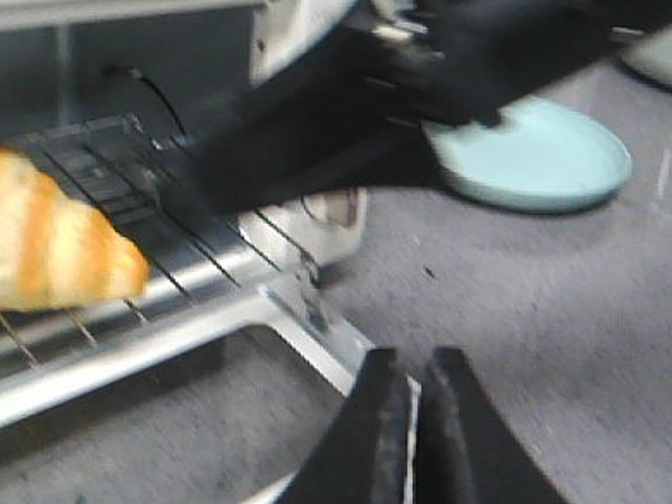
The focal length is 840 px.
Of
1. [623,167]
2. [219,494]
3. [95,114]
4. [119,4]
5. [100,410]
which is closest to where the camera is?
[119,4]

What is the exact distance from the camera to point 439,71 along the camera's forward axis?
0.231 m

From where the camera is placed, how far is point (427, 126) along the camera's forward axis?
243mm

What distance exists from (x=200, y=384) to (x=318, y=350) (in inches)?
2.66

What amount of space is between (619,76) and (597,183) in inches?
12.16

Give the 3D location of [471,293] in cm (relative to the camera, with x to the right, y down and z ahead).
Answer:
(8.6, 2.6, 53.8)

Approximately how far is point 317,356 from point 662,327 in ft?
0.761

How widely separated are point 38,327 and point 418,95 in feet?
0.827

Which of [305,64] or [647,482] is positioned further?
[647,482]

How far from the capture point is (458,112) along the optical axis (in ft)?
0.781

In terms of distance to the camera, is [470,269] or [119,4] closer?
[119,4]

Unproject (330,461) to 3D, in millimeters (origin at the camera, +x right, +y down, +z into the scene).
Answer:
(0, 20, 85)

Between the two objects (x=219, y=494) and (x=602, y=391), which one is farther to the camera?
(x=602, y=391)

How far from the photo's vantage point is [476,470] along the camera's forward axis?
82 millimetres

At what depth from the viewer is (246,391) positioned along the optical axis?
450mm

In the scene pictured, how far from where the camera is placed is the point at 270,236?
0.471 meters

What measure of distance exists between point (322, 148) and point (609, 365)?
301mm

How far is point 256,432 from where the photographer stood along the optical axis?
1.399ft

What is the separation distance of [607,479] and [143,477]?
21.6 cm

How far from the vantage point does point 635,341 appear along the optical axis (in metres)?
0.505

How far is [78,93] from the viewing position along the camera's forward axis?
0.556 meters

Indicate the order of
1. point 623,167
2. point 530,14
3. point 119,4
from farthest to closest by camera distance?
1. point 623,167
2. point 119,4
3. point 530,14

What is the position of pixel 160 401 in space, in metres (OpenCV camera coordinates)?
(-0.085, 0.073, 0.440)
